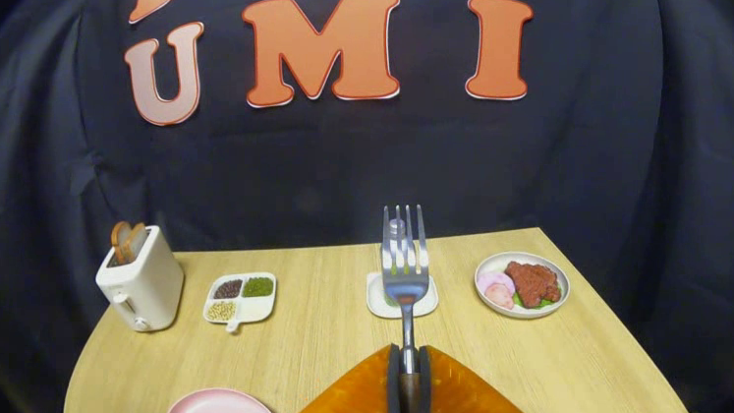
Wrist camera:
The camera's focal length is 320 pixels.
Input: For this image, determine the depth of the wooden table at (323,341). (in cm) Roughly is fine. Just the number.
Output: 53
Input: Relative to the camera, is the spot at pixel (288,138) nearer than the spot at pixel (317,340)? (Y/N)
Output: N
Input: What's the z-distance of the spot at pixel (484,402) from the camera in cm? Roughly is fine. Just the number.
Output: 8
